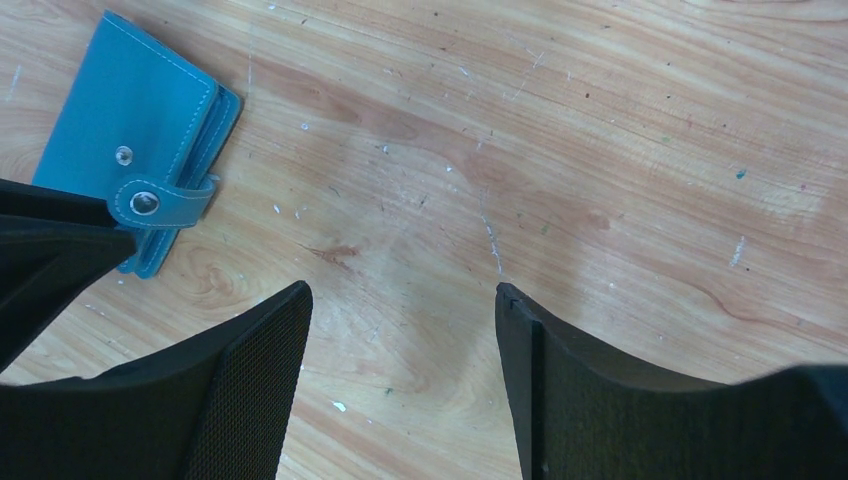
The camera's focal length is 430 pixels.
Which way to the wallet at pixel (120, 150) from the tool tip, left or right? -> left
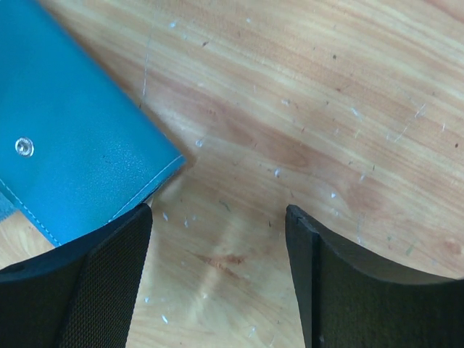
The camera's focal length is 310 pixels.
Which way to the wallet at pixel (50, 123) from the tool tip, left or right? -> left
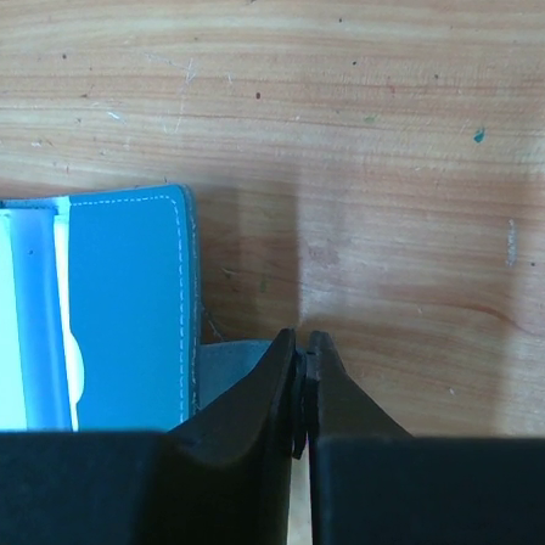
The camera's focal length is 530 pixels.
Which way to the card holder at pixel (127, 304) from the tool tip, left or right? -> left
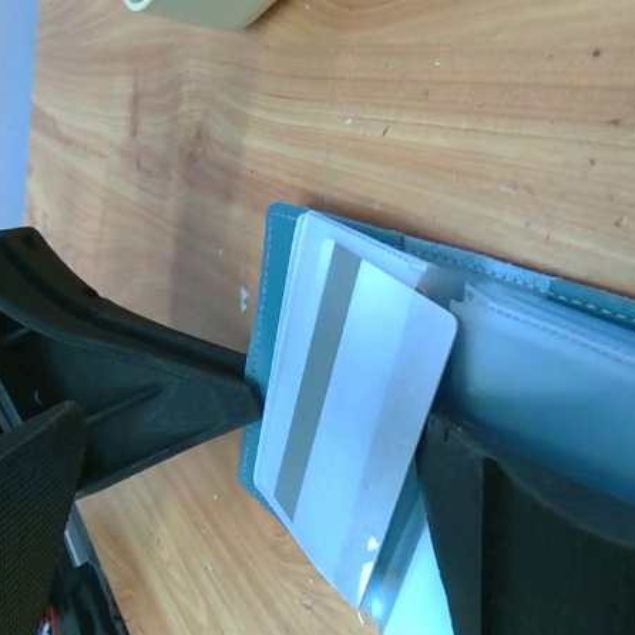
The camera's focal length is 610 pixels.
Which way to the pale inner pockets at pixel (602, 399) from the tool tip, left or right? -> right
